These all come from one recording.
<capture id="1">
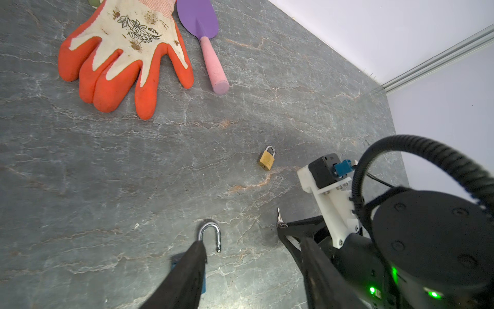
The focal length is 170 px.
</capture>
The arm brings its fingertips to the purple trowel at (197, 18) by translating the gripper 8.8 cm to the left, 14.7 cm up and 31.1 cm forward.
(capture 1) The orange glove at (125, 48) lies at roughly 21.6 cm from the camera.
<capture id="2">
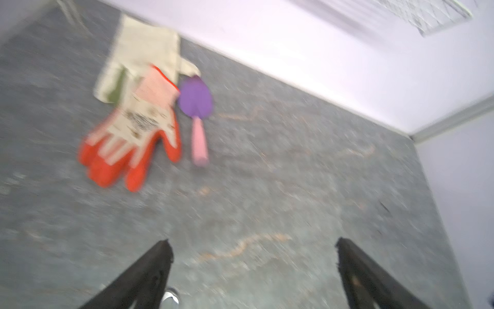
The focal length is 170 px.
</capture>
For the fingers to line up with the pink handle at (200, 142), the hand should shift 9.0 cm to the left.
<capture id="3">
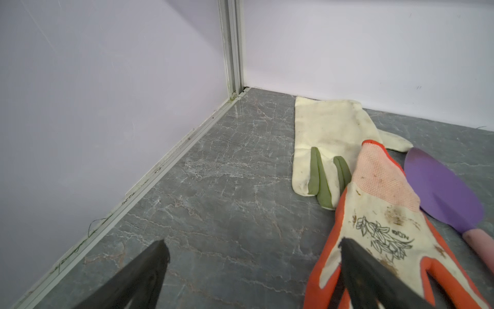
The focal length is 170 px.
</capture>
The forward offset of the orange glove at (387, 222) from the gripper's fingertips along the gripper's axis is 6.7 cm.
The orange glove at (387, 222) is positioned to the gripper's right.
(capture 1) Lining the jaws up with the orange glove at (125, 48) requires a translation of 15.3 cm to the left and 9.9 cm up.
